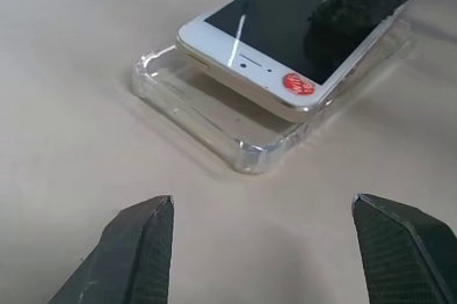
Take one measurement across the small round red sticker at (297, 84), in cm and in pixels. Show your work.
True size: about 1.1 cm
Edge pixels: (283, 76), (311, 93)
Size in the image = sqrt((311 - 283)^2 + (93 - 76)^2) = 33 px
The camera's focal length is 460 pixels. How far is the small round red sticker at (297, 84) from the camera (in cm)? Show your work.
Distance = focal length * true size / size in the image = 460 * 1.1 / 33 = 15.3 cm
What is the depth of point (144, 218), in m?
0.089
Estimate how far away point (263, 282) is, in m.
0.120
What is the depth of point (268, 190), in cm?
14.4
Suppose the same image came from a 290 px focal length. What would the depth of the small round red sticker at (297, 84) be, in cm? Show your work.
Distance = focal length * true size / size in the image = 290 * 1.1 / 33 = 9.7 cm
